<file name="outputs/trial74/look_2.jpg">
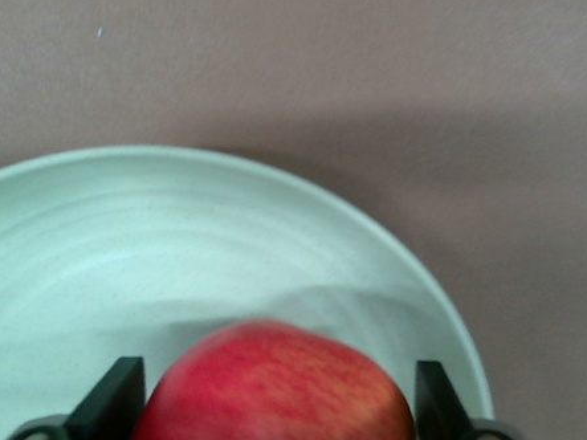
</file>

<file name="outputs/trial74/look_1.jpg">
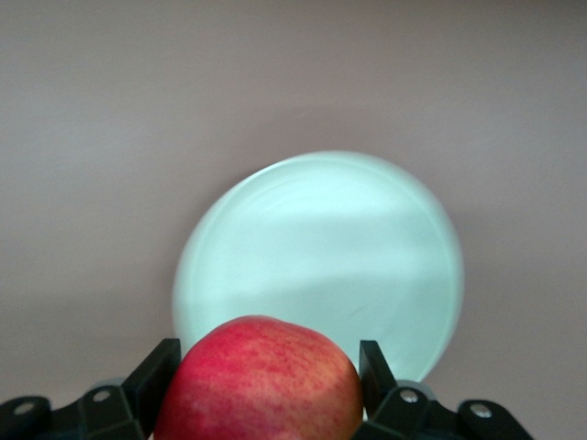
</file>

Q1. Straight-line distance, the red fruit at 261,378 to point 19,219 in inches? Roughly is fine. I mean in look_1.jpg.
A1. 10 in

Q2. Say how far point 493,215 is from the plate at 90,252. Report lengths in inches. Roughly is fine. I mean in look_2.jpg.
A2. 6 in

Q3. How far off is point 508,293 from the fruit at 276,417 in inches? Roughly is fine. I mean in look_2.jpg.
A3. 5 in

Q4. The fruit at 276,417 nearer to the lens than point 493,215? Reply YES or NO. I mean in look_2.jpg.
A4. YES

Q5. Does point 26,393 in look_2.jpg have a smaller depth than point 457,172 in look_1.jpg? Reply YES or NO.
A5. YES

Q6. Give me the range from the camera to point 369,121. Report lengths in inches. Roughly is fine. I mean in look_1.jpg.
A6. 12 in

